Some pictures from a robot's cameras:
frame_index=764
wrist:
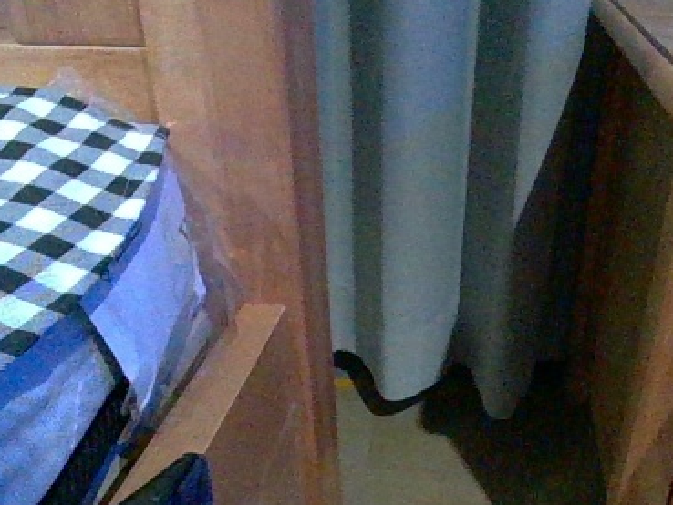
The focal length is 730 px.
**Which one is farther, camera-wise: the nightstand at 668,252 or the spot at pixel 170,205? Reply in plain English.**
The nightstand at 668,252 lies farther out.

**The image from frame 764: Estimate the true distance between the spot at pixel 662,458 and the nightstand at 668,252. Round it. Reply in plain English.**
Roughly 16 centimetres in a straight line.

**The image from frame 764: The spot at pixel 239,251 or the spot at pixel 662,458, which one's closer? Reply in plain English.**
Closer: the spot at pixel 239,251

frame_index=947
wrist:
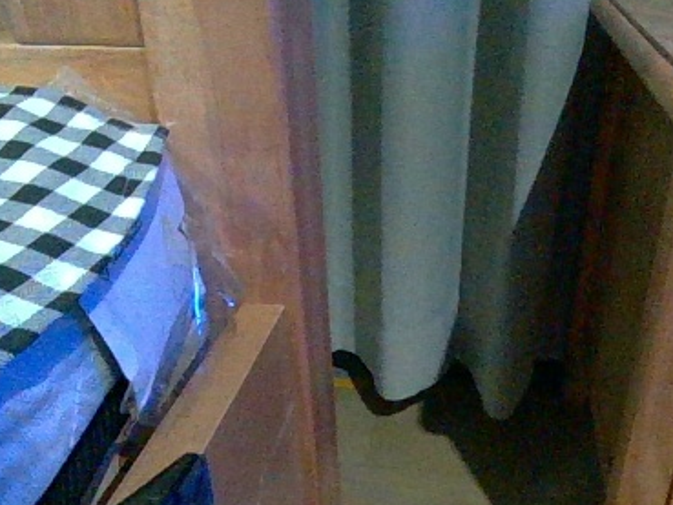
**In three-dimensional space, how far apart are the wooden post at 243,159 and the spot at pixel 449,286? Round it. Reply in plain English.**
It's about 54 centimetres.

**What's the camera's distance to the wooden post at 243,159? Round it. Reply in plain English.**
Roughly 35 centimetres.

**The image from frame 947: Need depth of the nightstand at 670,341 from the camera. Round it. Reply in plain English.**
Around 43 centimetres.

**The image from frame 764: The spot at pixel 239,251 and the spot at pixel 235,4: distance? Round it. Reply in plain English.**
Somewhere around 11 centimetres.

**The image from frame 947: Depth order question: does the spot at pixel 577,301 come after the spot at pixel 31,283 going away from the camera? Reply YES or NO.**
YES.

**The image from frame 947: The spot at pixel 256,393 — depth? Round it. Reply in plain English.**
Close to 34 centimetres.

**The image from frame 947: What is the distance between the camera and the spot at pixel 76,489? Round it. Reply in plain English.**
About 25 centimetres.

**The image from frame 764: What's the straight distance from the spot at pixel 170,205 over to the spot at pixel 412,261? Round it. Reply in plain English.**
52 centimetres or so.

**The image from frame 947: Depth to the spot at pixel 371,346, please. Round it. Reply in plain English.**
Somewhere near 91 centimetres.

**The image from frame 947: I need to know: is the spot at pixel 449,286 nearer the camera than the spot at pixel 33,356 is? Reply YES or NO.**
NO.

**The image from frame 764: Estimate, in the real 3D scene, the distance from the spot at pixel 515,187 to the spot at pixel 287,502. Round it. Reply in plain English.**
Around 48 centimetres, point to point.

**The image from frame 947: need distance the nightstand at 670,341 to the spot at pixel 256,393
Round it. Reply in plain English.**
That's roughly 26 centimetres.

